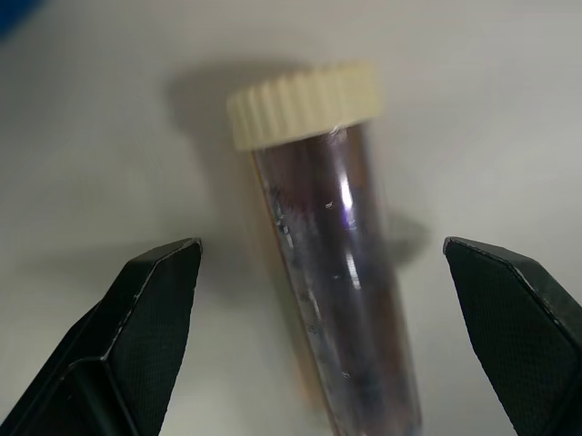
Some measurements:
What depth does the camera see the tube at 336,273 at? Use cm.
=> around 9.2 cm
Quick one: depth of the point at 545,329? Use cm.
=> around 6.2 cm
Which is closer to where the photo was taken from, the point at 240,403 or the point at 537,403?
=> the point at 537,403
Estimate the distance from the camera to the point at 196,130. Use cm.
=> around 10.4 cm
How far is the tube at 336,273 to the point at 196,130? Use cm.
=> around 5.7 cm
